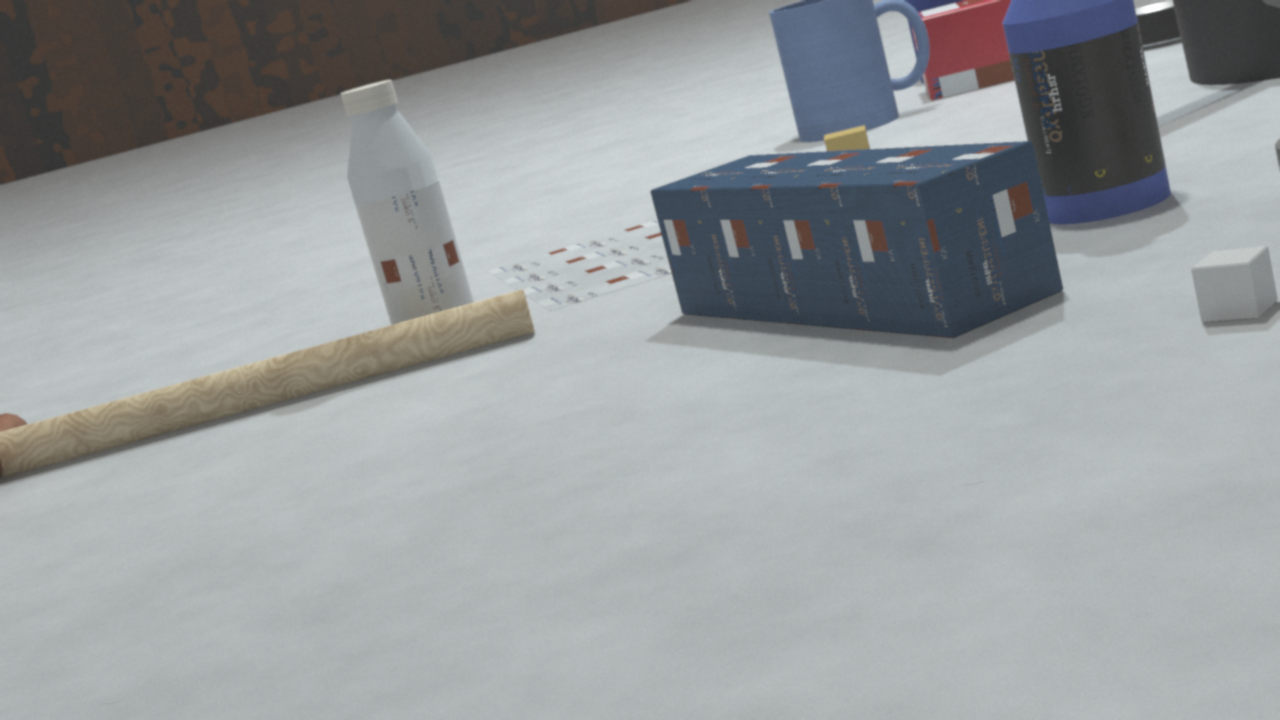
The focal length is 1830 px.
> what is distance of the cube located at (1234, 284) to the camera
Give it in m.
0.697
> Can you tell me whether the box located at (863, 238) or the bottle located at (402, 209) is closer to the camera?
box
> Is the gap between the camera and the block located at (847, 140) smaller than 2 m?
yes
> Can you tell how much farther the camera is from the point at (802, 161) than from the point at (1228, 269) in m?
0.217
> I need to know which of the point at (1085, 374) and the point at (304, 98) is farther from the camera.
point at (304, 98)
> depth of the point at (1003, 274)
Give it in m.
0.795
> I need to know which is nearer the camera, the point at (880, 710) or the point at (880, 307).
point at (880, 710)
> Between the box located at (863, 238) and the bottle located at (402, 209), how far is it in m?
0.326
